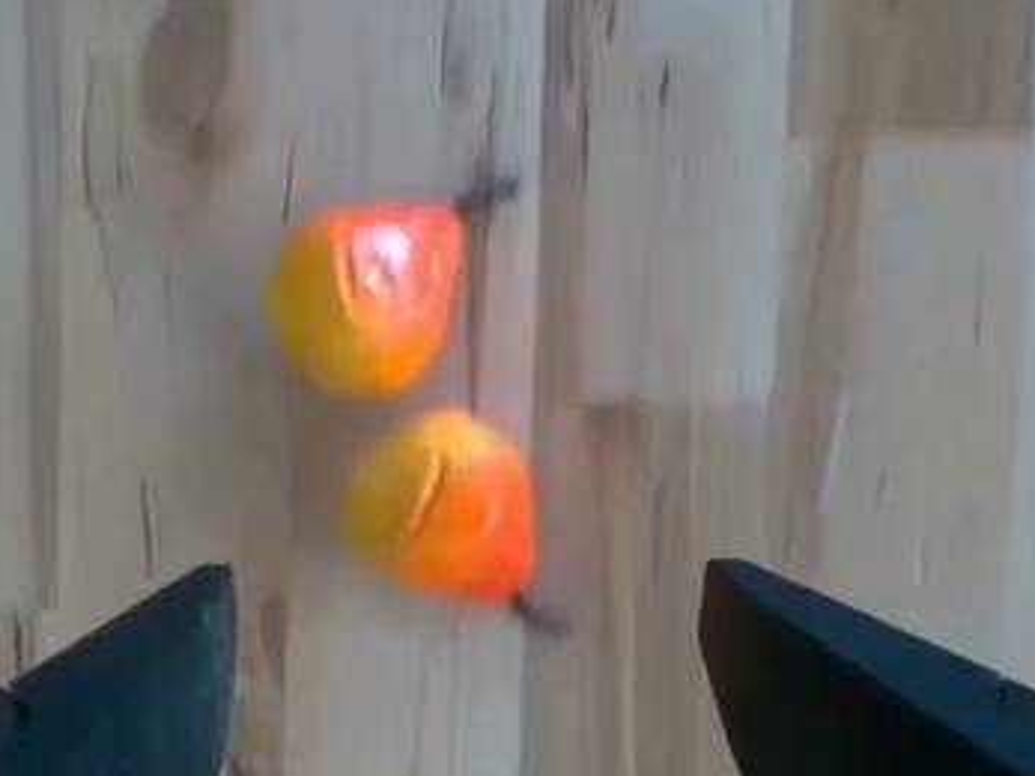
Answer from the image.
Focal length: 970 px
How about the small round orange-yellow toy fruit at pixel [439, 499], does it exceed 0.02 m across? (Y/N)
Y
